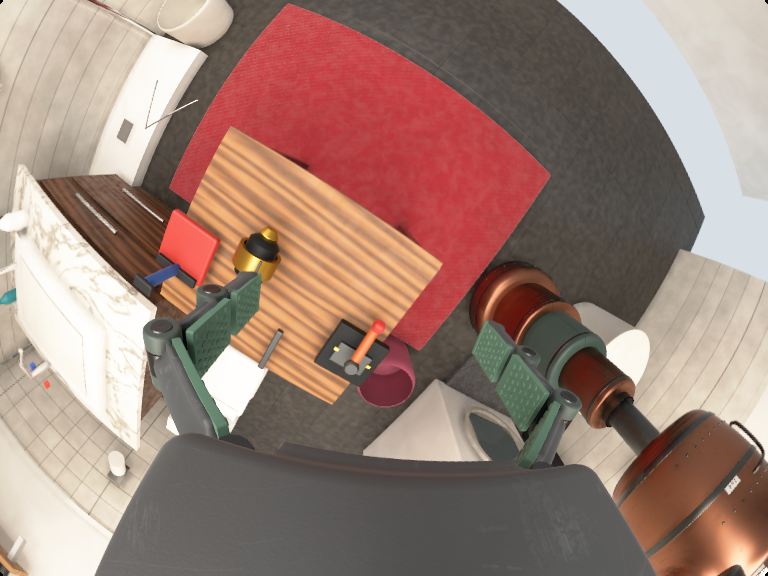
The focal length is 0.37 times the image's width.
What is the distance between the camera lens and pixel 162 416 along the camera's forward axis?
1619 millimetres

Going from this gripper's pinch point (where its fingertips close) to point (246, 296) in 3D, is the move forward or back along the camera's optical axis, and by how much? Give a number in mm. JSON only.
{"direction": "back", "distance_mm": 32}

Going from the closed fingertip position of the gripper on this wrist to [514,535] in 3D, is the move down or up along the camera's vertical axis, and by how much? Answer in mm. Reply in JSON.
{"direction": "down", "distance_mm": 22}

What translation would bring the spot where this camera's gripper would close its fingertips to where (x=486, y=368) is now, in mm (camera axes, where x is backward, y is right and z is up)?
(11, 67, -31)

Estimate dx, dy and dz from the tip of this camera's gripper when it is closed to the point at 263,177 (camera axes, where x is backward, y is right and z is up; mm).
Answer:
(-405, -264, 265)

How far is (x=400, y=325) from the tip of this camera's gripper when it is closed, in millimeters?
1397

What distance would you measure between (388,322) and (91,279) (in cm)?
100.8

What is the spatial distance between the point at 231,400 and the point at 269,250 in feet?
4.295

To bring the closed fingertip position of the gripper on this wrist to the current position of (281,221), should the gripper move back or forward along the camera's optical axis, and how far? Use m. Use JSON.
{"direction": "forward", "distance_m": 0.439}

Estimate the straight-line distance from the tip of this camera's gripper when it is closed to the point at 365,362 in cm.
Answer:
53.8

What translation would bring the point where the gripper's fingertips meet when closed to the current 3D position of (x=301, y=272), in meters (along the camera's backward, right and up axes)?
(-0.478, -0.185, 0.053)

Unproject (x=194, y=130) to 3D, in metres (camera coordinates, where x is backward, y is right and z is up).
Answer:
(-1.185, -1.051, 0.873)

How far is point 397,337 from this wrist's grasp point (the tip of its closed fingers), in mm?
1432

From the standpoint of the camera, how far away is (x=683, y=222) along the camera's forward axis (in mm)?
1405

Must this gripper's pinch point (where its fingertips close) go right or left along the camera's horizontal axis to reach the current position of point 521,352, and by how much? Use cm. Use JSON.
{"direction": "right", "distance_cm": 7.9}

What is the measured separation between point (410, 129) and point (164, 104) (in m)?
1.387

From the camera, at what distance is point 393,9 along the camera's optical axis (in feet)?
3.335

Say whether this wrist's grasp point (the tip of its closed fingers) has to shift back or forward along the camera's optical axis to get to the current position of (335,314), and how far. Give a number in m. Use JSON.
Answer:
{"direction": "forward", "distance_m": 0.514}

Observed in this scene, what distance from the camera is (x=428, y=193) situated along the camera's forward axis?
1333mm

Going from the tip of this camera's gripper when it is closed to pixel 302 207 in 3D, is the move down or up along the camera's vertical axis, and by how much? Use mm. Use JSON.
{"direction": "up", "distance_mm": 195}
